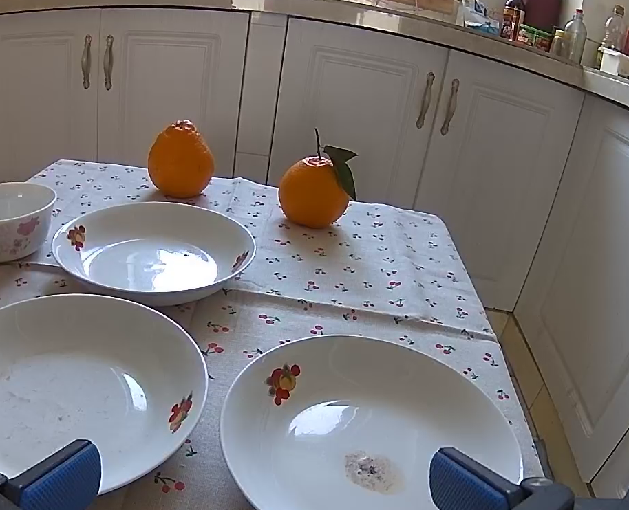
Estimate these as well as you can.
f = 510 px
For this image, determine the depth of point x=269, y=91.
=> 119.0 cm
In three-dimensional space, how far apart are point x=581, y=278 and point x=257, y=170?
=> 83.1 cm
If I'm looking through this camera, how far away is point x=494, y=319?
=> 144.1 cm
